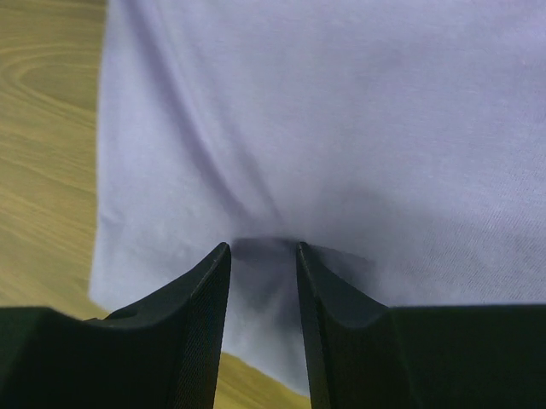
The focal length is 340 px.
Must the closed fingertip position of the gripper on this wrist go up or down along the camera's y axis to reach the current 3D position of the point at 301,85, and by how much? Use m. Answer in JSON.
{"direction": "up", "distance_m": 0.071}

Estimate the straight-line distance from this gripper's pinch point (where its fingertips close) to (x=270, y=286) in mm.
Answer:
33

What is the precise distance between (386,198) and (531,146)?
0.166 feet

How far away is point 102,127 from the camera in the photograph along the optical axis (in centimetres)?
20.2

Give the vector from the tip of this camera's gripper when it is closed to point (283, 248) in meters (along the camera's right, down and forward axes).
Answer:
(0.010, 0.001, 0.016)

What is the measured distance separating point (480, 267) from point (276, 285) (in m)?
0.09

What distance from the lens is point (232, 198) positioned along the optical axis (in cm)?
17.2

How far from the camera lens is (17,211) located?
0.899 ft

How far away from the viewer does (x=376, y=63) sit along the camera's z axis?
0.13 metres

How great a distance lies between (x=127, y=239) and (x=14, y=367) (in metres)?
0.20

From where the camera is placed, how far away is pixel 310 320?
0.10m

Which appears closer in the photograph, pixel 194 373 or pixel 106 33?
pixel 194 373

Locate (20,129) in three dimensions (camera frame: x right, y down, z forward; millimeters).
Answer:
(-186, -56, 242)

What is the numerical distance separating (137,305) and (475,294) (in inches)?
4.84

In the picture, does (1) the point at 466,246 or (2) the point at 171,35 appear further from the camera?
(2) the point at 171,35

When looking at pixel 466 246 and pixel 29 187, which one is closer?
pixel 466 246

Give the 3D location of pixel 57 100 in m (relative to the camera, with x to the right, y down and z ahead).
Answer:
(-0.141, -0.069, 0.215)

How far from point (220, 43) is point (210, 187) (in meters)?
0.07

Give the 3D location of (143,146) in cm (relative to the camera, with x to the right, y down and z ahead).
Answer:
(-7.5, -3.4, 19.1)

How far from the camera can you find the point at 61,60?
20.4 centimetres

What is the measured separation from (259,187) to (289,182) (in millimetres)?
16

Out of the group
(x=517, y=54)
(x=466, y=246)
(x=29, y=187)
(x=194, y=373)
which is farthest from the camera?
(x=29, y=187)

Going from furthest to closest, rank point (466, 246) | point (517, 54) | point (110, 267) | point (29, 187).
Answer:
point (29, 187) > point (110, 267) > point (466, 246) > point (517, 54)

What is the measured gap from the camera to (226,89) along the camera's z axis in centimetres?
15.7

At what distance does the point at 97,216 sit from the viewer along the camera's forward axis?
8.91 inches

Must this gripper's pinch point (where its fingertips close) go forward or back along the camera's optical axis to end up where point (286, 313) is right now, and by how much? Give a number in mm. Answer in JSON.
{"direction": "forward", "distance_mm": 24}

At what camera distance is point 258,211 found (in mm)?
166
